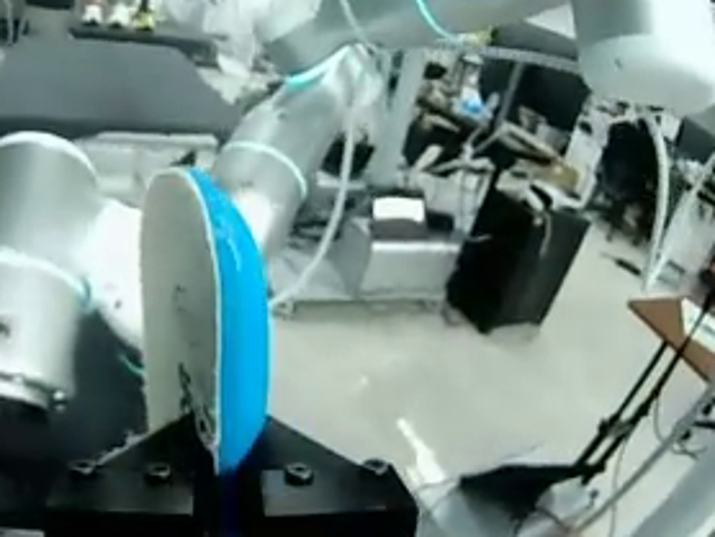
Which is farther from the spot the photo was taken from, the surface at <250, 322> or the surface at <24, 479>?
the surface at <24, 479>
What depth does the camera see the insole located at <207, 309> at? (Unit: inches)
4.0 inches
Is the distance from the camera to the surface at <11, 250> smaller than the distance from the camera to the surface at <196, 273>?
no
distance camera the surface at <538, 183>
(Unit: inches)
87.6 inches
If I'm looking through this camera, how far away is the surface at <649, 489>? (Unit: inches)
63.3 inches
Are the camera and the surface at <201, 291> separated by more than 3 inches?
yes
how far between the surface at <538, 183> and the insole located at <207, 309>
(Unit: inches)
90.6 inches
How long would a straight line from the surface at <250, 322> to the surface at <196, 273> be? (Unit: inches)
0.7 inches
